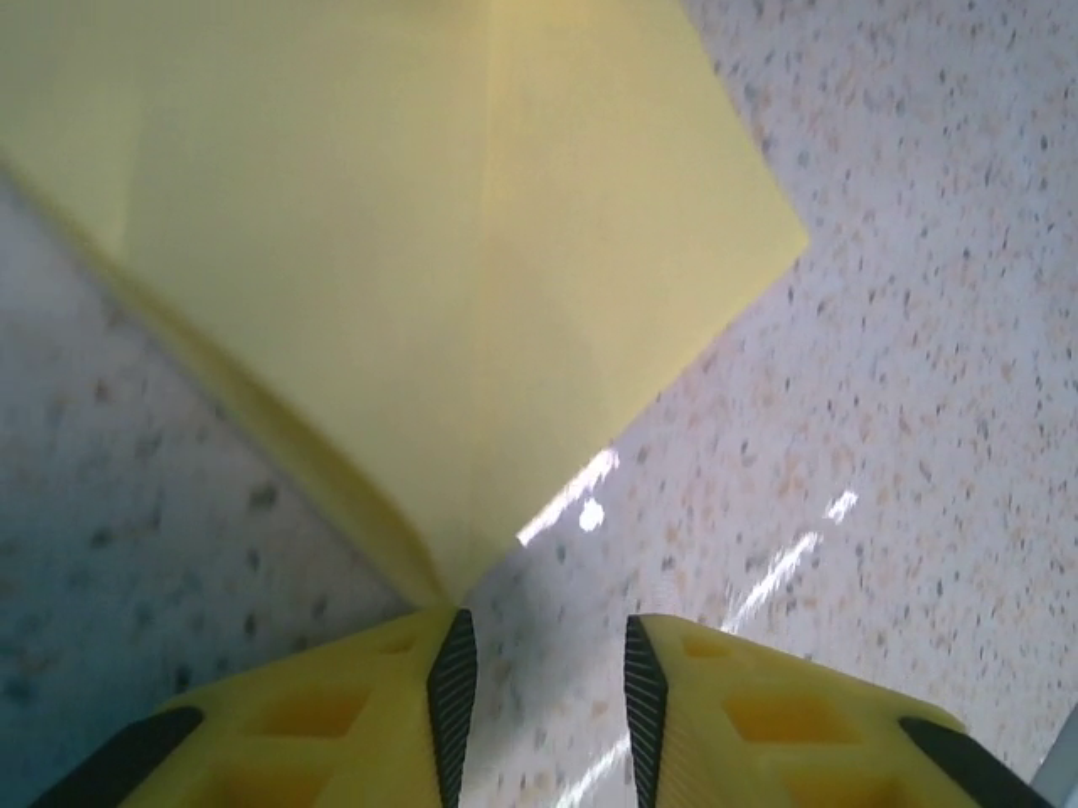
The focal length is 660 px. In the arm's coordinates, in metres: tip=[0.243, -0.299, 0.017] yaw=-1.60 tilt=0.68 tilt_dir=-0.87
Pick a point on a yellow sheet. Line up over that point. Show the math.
Yellow sheet: pixel (435, 234)
Where the gripper would land: (521, 625)
Gap right in the image ≈ -0.014 m
Gap up in the image ≈ 0.058 m
Image right, in the arm's axes = (cos(yaw), sin(yaw)) = (cos(-1.60), sin(-1.60)) = (-0.029, -1.000)
Image up, in the arm's axes = (-sin(yaw), cos(yaw)) = (1.000, -0.029)
Move = gap right × image right + gap up × image up = -0.014 × (-0.029, -1.000) + 0.058 × (1.000, -0.029) = (0.058, 0.012) m
New position = tip + move = (0.243, -0.299) + (0.058, 0.012) = (0.301, -0.287) m
Length of the move = √(0.058² + 0.012²) = 0.059 m
Lined up before the move (within 0.02 m)? 0.059 ≥ 0.02, so no
